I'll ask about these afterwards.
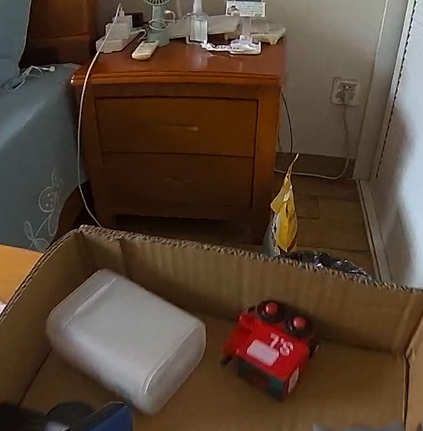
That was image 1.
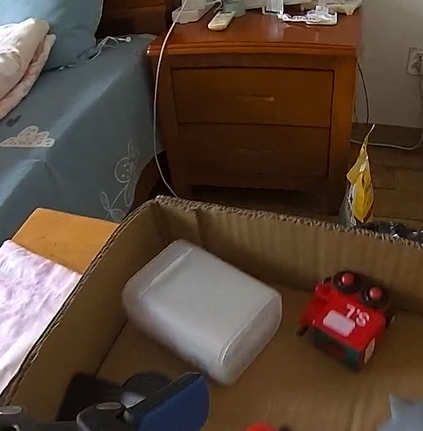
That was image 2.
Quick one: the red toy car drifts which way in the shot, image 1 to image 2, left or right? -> right
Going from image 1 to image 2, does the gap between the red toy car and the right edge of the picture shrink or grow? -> shrink
